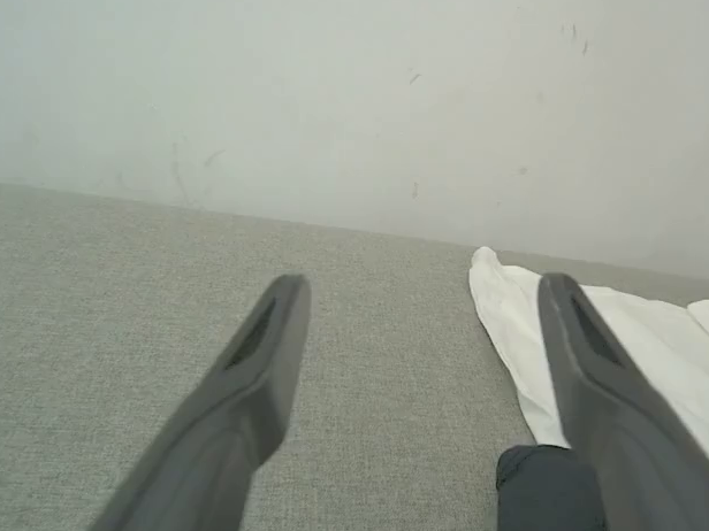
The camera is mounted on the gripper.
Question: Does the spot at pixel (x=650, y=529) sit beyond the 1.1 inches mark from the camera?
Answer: yes

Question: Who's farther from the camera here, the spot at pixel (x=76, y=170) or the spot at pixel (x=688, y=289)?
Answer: the spot at pixel (x=76, y=170)

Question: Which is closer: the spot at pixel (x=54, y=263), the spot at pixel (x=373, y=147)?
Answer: the spot at pixel (x=54, y=263)

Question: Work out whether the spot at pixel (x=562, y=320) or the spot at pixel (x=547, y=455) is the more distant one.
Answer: the spot at pixel (x=547, y=455)

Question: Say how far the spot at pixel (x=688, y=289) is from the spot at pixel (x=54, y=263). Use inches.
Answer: 20.6 inches

